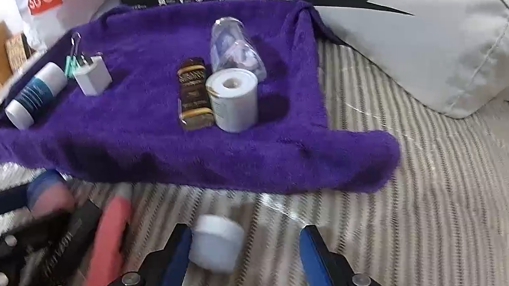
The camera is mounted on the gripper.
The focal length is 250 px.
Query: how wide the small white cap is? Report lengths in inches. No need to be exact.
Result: Somewhere near 1 inch.
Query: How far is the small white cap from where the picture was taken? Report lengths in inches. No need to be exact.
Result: Estimated at 4 inches.
